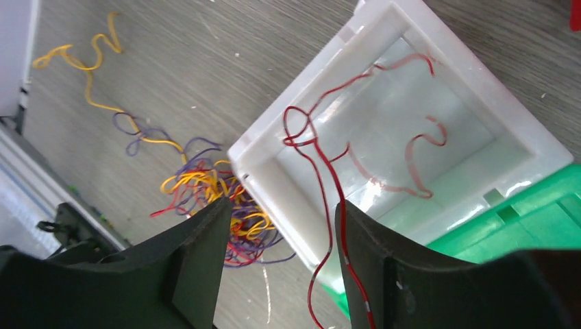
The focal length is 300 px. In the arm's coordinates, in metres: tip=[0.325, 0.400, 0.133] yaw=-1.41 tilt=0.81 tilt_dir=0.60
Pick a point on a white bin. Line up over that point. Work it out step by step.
White bin: at (501, 153)
Where the gripper would land: (338, 169)
Gap right in the picture ≈ 0.103 m
Gap up in the picture ≈ 0.025 m
Picture right, in the arm's axes = (cos(yaw), sin(yaw)) = (cos(-1.41), sin(-1.41)) = (0.160, -0.987)
Picture up, in the arm's axes = (-sin(yaw), cos(yaw)) = (0.987, 0.160)
Move = gap right × picture right + gap up × picture up = 0.103 × (0.160, -0.987) + 0.025 × (0.987, 0.160) = (0.041, -0.098) m
Goal = tip + move = (0.325, 0.400) + (0.041, -0.098) = (0.366, 0.302) m
Distance to move = √(0.041² + (-0.098)²) = 0.106 m
Lined up already (within 0.02 m)? 0.106 ≥ 0.02, so no
